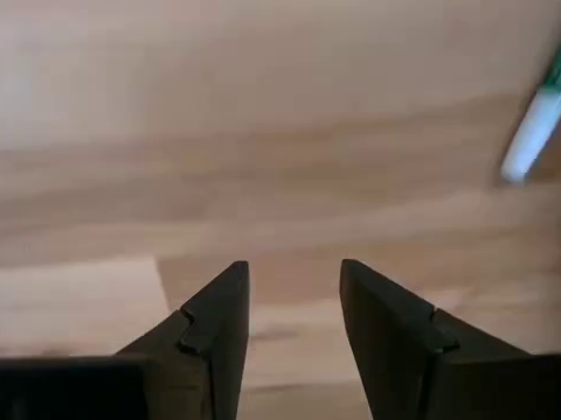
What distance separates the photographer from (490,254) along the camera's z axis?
0.190 metres

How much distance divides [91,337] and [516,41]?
232mm

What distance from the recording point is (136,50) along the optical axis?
134mm

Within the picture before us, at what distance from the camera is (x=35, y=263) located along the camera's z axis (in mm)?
169

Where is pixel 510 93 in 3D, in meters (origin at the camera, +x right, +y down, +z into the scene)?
(0.091, -0.046, 0.154)

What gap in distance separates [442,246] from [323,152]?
78mm

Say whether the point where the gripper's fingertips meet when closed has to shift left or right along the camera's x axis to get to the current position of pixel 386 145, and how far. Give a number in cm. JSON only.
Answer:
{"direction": "right", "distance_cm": 3.8}

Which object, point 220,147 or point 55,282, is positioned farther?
point 55,282

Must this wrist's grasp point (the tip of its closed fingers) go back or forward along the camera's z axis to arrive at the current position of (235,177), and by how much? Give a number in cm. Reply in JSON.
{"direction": "forward", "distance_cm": 5.0}

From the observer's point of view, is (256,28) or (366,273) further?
(256,28)

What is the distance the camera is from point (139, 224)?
0.165m

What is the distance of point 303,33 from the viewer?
0.137 m

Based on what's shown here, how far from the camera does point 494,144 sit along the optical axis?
0.536 feet

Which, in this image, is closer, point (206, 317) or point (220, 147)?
point (206, 317)

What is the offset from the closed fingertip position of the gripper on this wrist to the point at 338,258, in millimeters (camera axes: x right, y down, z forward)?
(22, 5, 74)

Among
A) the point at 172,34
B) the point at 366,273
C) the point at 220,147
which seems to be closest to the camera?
the point at 366,273

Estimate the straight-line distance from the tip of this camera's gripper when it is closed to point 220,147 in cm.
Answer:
6.9

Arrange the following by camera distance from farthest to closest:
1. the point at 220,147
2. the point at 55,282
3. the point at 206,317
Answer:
the point at 55,282 > the point at 220,147 > the point at 206,317

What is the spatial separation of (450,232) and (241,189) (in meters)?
0.101

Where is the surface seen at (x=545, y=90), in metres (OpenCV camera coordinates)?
(0.101, -0.046, 0.149)

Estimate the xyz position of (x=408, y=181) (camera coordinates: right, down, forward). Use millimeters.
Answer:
(56, -12, 168)

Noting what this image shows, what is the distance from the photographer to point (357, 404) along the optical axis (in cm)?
23.3

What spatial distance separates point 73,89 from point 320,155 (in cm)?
9.9

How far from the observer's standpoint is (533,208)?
0.589ft

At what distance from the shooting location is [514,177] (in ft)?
0.554

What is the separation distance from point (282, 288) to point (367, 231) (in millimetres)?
50

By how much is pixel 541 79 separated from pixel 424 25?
54 mm
